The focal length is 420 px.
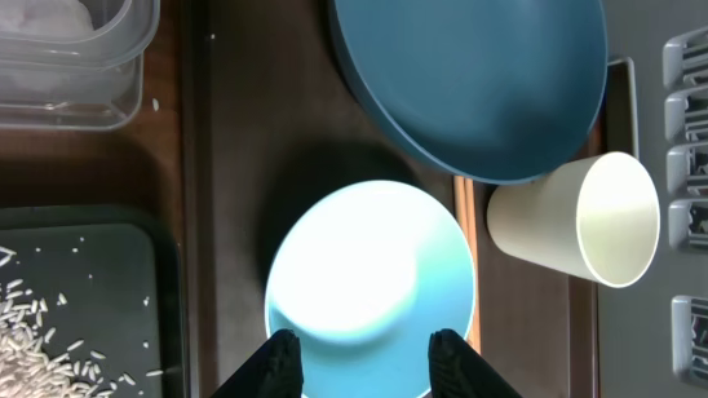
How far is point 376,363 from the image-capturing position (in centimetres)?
24.7

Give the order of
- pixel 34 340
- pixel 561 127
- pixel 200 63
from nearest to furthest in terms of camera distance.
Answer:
pixel 34 340, pixel 200 63, pixel 561 127

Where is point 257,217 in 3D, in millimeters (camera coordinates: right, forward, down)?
(-53, 232, 10)

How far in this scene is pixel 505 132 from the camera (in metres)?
0.289

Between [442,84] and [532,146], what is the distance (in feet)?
0.239

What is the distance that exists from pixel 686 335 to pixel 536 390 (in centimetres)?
11.5

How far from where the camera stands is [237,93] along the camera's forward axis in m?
0.229

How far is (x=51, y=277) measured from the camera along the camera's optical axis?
192mm

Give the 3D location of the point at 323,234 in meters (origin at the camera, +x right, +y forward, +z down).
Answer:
(-0.017, 0.243, 0.021)

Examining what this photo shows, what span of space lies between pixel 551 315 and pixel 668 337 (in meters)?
0.083

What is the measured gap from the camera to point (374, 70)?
25.5 cm

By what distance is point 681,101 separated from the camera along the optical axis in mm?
297

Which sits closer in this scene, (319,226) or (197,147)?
(197,147)

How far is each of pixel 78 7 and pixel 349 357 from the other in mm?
219

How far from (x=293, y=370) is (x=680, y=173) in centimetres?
33.2

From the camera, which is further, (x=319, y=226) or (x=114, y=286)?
(x=319, y=226)

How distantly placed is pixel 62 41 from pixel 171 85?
0.106 metres

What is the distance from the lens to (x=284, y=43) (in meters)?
0.240

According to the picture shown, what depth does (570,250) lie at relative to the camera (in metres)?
0.225

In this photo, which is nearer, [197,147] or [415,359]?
[197,147]

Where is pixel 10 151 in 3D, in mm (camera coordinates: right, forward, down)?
(-152, 188, -21)

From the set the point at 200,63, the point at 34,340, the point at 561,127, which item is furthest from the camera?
the point at 561,127

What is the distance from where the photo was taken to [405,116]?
0.267m
